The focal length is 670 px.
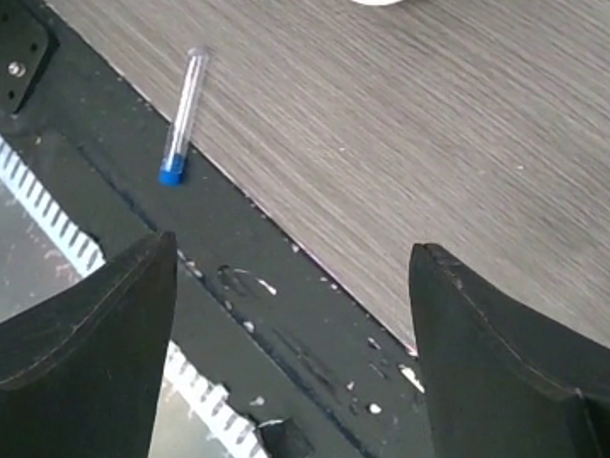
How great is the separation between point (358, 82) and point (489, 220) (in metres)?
0.098

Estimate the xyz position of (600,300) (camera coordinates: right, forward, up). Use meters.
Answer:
(0.131, 0.299, -0.031)

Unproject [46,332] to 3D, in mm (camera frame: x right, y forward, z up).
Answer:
(-34, 90, -14)

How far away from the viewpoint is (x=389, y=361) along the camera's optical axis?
0.352m

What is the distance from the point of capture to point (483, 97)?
315mm

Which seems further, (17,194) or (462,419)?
(17,194)

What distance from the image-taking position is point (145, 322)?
12.0cm

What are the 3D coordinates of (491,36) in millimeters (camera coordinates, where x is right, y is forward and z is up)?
(88, 310, 91)

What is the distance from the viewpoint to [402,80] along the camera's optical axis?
33.4 cm

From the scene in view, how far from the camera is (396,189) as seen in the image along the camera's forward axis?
341 mm

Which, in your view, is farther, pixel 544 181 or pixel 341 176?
pixel 341 176

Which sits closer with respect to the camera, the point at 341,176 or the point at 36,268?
the point at 341,176

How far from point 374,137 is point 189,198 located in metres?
0.126

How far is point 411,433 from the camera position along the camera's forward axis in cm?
34.9

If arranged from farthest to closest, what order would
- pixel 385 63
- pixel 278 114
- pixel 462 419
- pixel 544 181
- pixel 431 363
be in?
pixel 278 114
pixel 385 63
pixel 544 181
pixel 431 363
pixel 462 419

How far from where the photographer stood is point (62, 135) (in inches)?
17.98

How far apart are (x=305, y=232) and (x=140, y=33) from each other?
171 millimetres

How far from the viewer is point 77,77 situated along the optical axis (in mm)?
446

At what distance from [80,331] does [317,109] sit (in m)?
0.282

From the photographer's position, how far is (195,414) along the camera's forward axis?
41.8cm

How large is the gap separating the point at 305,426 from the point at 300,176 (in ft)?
0.453

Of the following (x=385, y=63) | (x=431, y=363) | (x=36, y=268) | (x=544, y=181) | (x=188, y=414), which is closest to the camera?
(x=431, y=363)

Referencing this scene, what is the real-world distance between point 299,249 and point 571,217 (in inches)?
5.69
